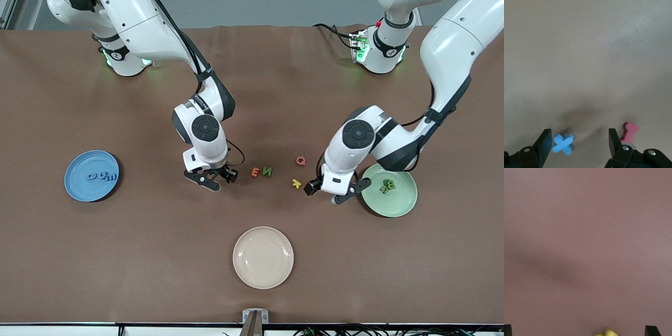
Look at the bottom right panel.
How far into the scene is the spot at (601,213), counting from the camera, in centimeters? 23.9 cm.
I'd like the distance from the camera to the spot at (528,289). In centimeters, please. 24.8 cm.
I'd like to know the distance between the spot at (619,205) and the spot at (657,246). In centimeters, please. 6.0 cm.
The spot at (664,189) and the spot at (528,289): distance, in centimeters? 18.2 cm.
Say the depth of the spot at (626,176). In centimeters, please. 23.4 cm.
